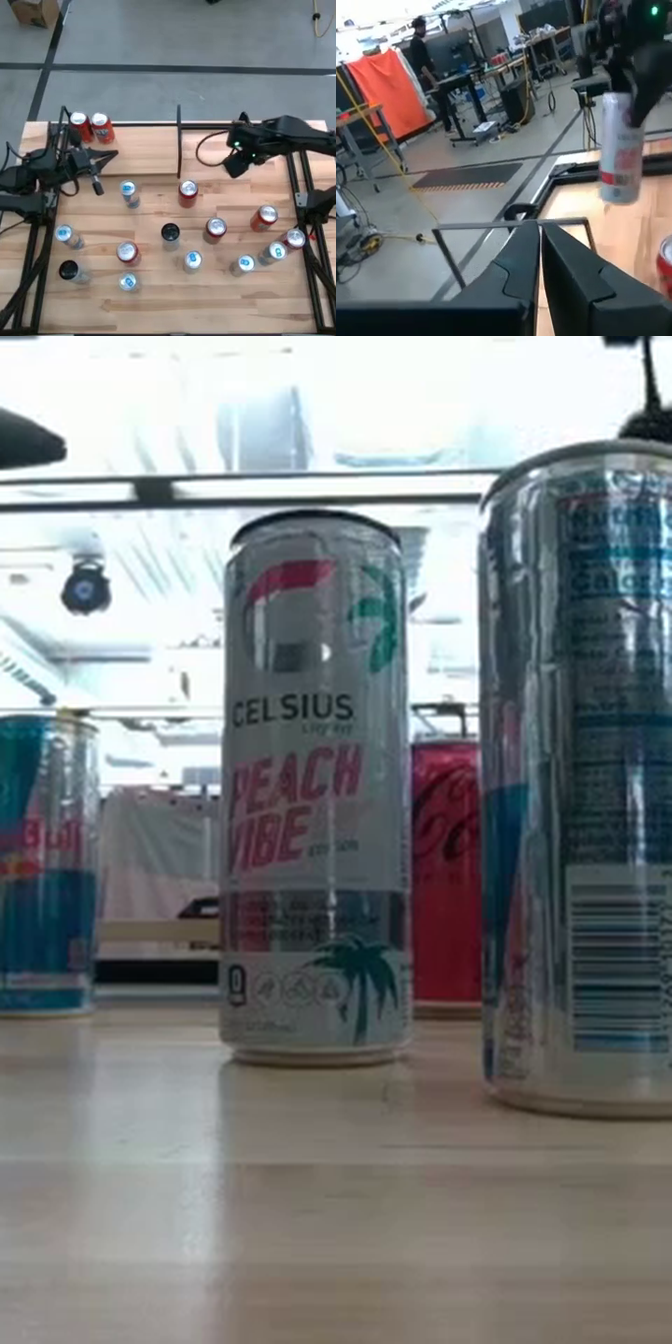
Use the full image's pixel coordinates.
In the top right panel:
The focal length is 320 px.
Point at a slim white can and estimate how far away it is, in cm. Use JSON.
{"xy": [621, 147], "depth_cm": 42.9}
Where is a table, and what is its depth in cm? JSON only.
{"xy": [626, 231], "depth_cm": 55.6}
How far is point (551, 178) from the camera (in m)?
0.811
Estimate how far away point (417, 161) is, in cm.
497.8
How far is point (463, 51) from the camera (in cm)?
439.9
